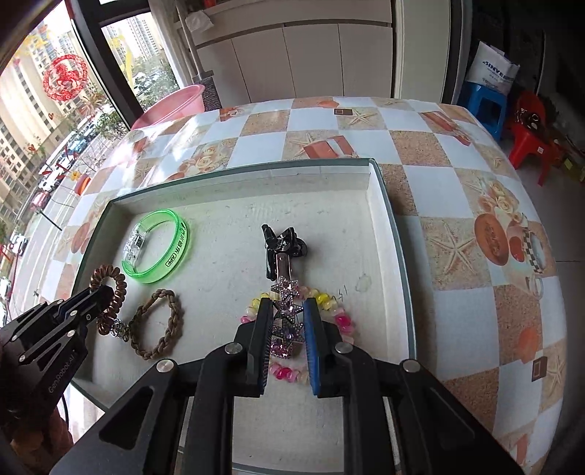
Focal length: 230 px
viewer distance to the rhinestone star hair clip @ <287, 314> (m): 0.132
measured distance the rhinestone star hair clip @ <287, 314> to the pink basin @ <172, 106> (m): 1.214
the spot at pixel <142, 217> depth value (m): 0.221
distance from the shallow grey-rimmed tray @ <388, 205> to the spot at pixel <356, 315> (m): 0.076
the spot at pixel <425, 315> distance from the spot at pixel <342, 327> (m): 0.062
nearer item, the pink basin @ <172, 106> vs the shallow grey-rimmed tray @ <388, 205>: shallow grey-rimmed tray
